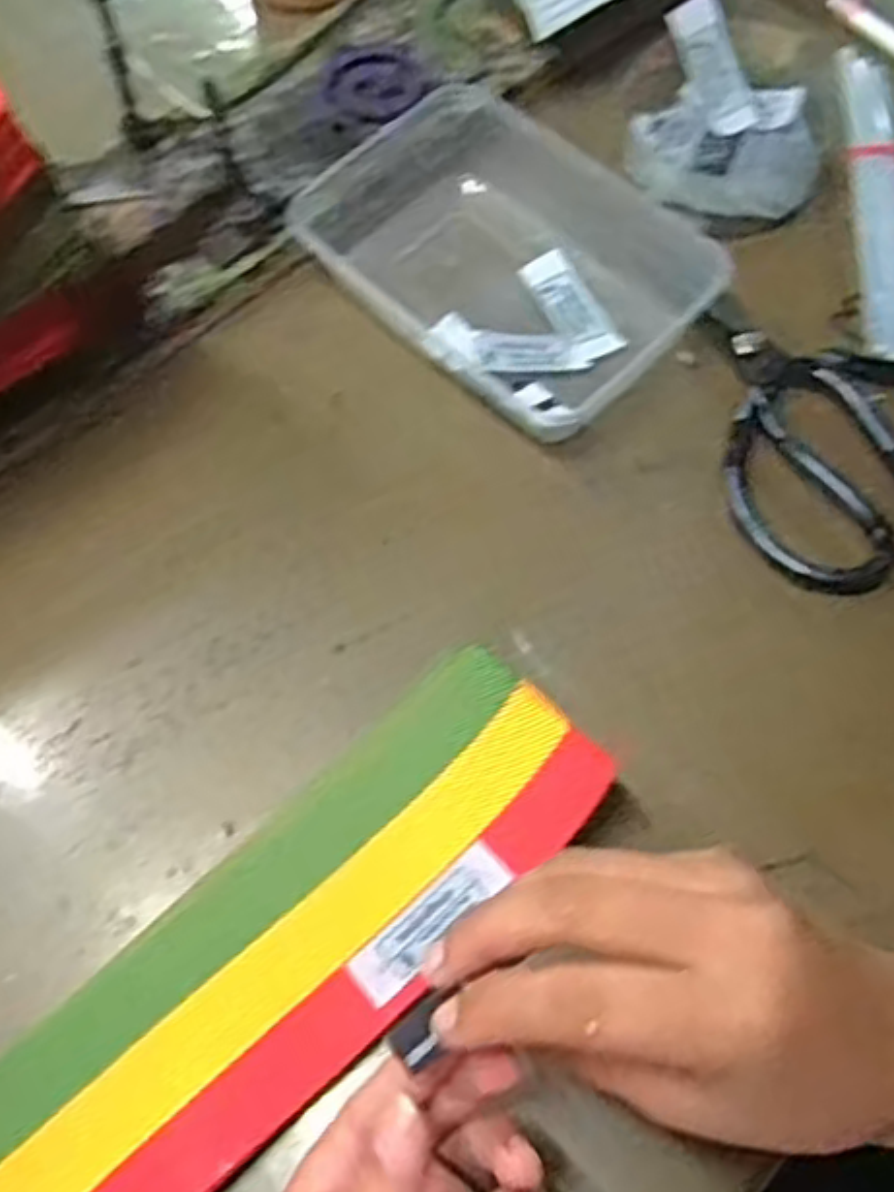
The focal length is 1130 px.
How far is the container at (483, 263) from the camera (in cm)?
50.6
